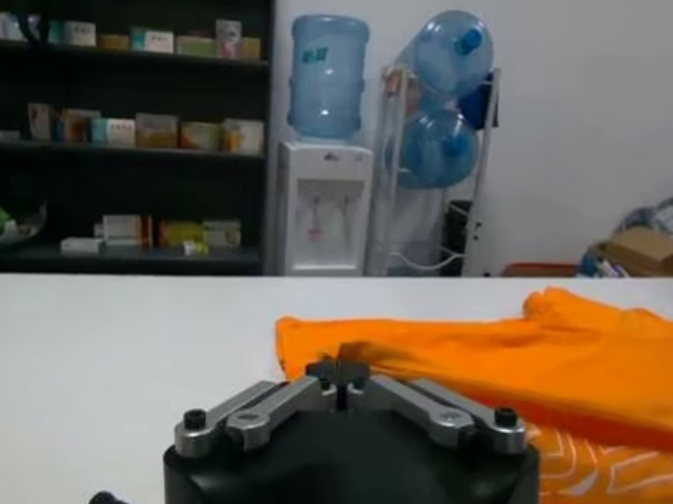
Q: Which of pixel (613,64) and the shirt seen at (595,367) is at the front, depth-wise? Answer in a sentence.
A: Of pixel (613,64) and the shirt seen at (595,367), the camera is closer to the shirt seen at (595,367).
Q: Determine the distance from the shirt seen at (595,367) to pixel (102,431). [inches] No need to be exact. Answer in a sentence.
A: The Euclidean distance from the shirt seen at (595,367) to pixel (102,431) measures 18 inches.
Q: Pixel (223,134) — depth, in inches? No need to be exact. Answer in a sentence.
A: The distance between the lens and pixel (223,134) is 68 inches.
Q: Could you estimate how far pixel (280,189) is from the camera, in inches? No need to be exact. Answer in a sentence.
A: Pixel (280,189) appears at a camera distance of 67 inches.
Q: Tell me whether pixel (102,431) is closer to the camera than pixel (503,331).
A: Yes
Q: Estimate how far from the lens pixel (282,306) is. [inches] No need to be exact. Answer in a sentence.
A: The distance from the camera to pixel (282,306) is 22 inches.
